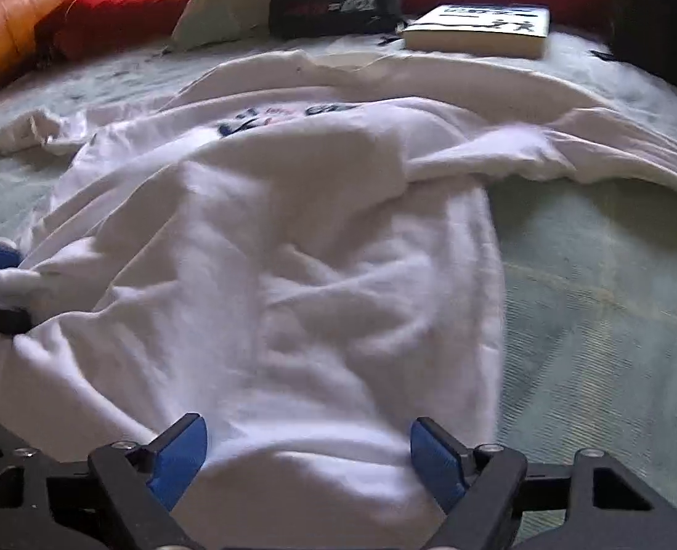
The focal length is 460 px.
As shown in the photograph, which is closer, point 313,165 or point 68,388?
point 68,388

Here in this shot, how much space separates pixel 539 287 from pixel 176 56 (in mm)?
747

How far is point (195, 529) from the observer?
0.141 meters

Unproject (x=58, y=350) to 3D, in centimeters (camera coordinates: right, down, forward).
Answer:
(-12.6, 3.1, 17.7)

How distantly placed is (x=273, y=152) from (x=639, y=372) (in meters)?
0.201

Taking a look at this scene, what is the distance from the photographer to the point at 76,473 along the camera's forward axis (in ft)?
0.246

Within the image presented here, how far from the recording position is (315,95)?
38.6 centimetres

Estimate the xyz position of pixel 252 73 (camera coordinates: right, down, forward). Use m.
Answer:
(-0.079, -0.195, 0.406)

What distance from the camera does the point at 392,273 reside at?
0.684 feet

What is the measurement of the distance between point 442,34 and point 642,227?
410mm

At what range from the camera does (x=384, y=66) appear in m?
0.368

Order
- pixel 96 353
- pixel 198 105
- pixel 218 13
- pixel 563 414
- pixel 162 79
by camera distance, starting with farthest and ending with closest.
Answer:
pixel 218 13 > pixel 162 79 > pixel 198 105 > pixel 96 353 > pixel 563 414

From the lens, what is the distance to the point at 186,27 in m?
0.742

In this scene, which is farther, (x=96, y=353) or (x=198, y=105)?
(x=198, y=105)

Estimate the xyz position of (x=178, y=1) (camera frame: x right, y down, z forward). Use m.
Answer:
(-0.345, -0.629, 0.861)

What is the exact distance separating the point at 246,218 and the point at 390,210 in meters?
0.074

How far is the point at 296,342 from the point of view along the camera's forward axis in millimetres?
188

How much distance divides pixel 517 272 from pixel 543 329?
35mm

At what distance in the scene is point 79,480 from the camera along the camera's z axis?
7.4 cm

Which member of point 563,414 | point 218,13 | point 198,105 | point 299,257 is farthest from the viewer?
point 218,13

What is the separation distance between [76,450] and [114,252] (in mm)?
109

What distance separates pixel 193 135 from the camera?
0.348m

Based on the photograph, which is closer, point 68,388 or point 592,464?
point 592,464
